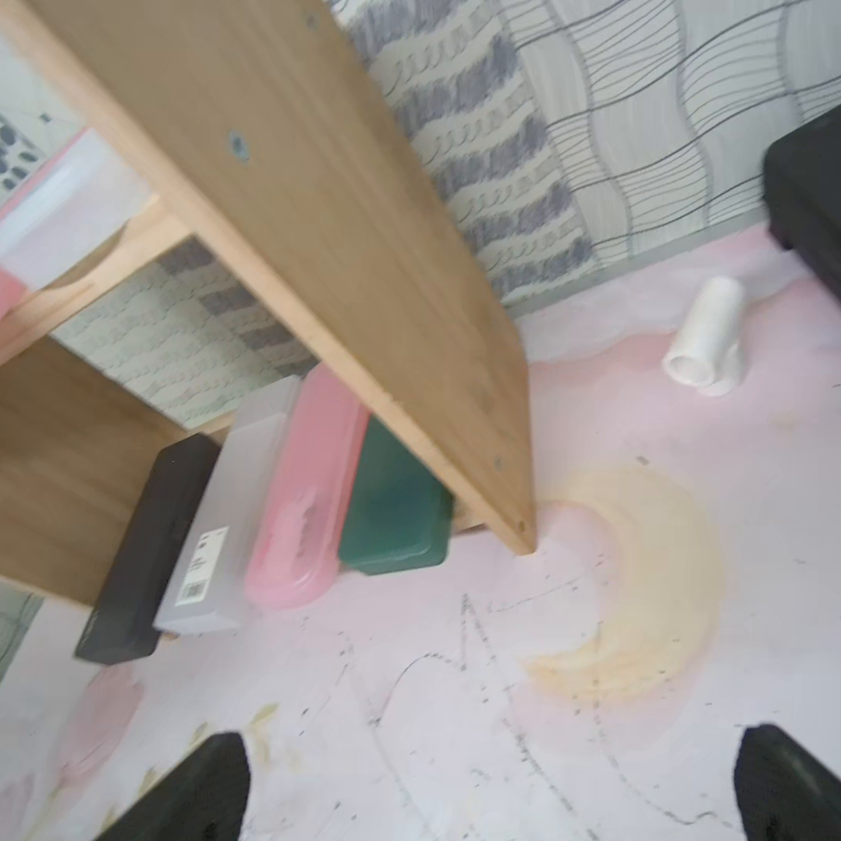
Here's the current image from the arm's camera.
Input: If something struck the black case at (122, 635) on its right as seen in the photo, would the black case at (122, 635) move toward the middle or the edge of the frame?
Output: the edge
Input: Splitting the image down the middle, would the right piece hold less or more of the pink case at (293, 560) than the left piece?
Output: less
